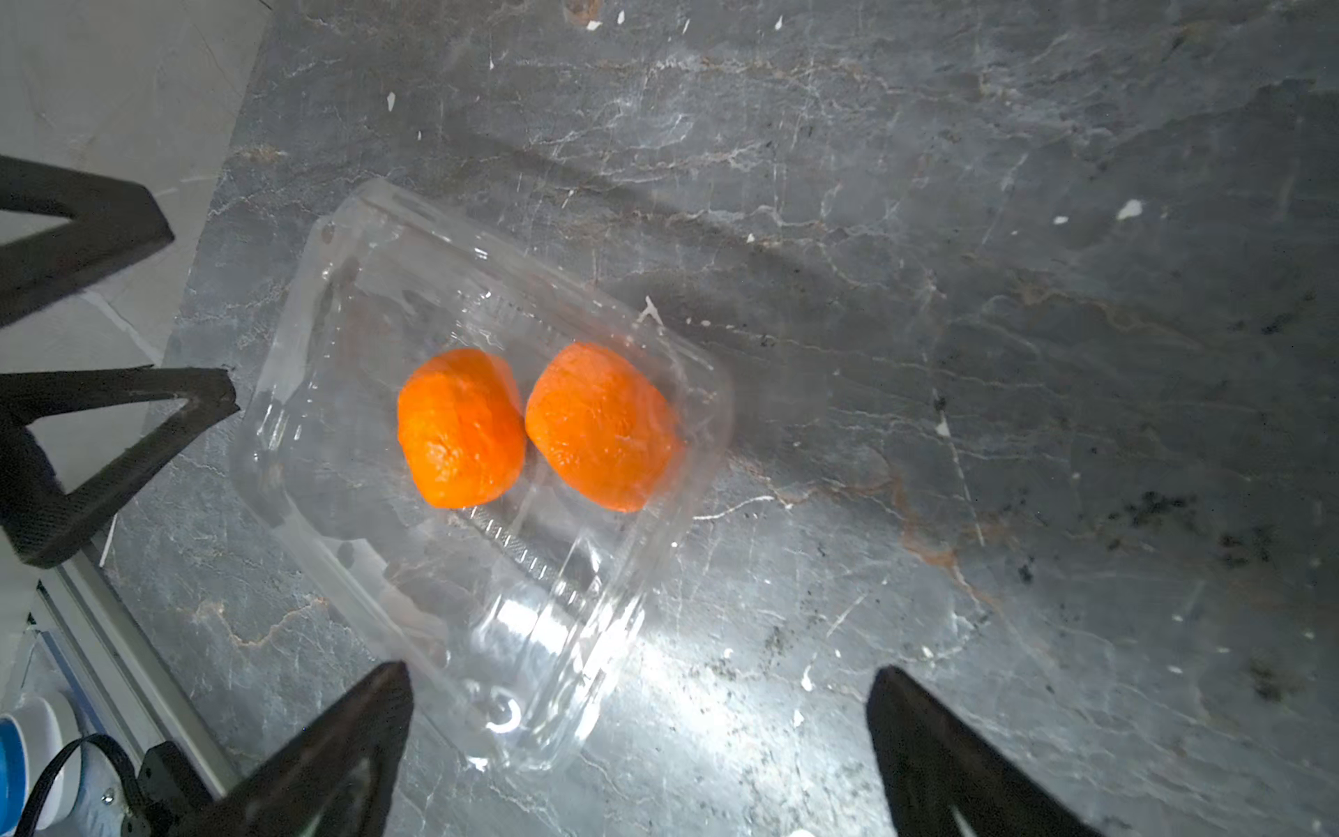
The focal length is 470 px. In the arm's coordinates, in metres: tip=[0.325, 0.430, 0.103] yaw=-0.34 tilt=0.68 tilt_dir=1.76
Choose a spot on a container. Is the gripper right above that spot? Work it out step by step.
Container: pixel (499, 594)
Where the gripper would land: (734, 592)
Gap right in the image ~ -0.108 m
Gap up in the image ~ -0.011 m
Image right, in the arm's axes = (cos(yaw), sin(yaw)) = (cos(-0.34), sin(-0.34)) = (0.943, -0.333)
Image up, in the arm's axes = (-sin(yaw), cos(yaw)) = (0.333, 0.943)
Move = gap right * image right + gap up * image up = -0.108 * (0.943, -0.333) + (-0.011) * (0.333, 0.943) = (-0.106, 0.026) m
Target = tip + move = (0.325, 0.430) + (-0.106, 0.026) = (0.219, 0.456) m
Distance to move = sqrt((-0.106)**2 + 0.026**2) = 0.109 m
Lined up (within 0.02 m)? 0.109 >= 0.02, so no
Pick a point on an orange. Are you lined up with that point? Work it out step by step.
Orange: pixel (462, 431)
Where the gripper would land: (734, 592)
Gap right in the image ~ -0.094 m
Gap up in the image ~ 0.055 m
Image right, in the arm's axes = (cos(yaw), sin(yaw)) = (cos(-0.34), sin(-0.34)) = (0.943, -0.333)
Image up, in the arm's axes = (-sin(yaw), cos(yaw)) = (0.333, 0.943)
Move = gap right * image right + gap up * image up = -0.094 * (0.943, -0.333) + 0.055 * (0.333, 0.943) = (-0.070, 0.083) m
Target = tip + move = (0.325, 0.430) + (-0.070, 0.083) = (0.255, 0.513) m
Distance to move = sqrt((-0.070)**2 + 0.083**2) = 0.109 m
Lined up (within 0.02 m)? 0.109 >= 0.02, so no
